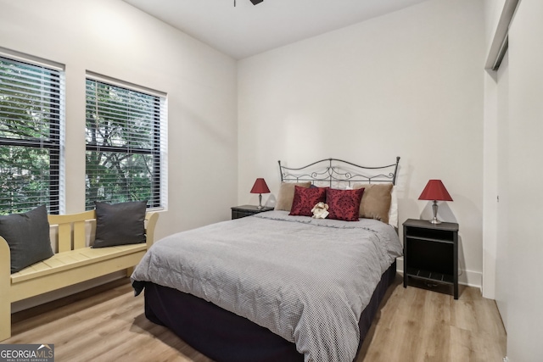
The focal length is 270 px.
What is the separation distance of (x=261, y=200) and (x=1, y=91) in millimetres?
3129

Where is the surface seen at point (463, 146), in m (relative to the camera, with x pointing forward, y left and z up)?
(2.73, -1.98, 0.36)

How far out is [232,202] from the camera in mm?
4430

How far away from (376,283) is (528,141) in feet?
3.85

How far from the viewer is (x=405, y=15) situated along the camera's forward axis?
3029mm

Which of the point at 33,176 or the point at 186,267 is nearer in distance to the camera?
the point at 186,267

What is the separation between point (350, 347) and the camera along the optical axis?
1.29 meters

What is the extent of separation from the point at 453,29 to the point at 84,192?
13.6 ft

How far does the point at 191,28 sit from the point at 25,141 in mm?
2294

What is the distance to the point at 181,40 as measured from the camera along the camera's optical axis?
3545 mm

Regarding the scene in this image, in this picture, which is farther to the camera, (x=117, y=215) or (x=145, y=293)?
(x=117, y=215)

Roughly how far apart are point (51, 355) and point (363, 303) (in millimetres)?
1993

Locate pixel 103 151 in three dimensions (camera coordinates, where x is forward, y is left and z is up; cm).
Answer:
(286, 181, 32)

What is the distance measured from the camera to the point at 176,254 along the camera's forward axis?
1.87m

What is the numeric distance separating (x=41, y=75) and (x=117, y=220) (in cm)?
149

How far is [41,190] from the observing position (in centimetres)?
244

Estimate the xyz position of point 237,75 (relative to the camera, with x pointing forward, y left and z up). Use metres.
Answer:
(4.50, 0.57, 1.80)

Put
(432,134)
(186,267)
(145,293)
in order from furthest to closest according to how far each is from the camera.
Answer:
(432,134) > (145,293) > (186,267)

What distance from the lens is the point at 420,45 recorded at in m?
2.95

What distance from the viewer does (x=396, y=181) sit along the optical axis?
10.1 ft

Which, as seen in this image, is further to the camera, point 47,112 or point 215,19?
point 215,19

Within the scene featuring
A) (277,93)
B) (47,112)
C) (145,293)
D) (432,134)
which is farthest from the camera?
(277,93)

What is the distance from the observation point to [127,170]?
310 cm
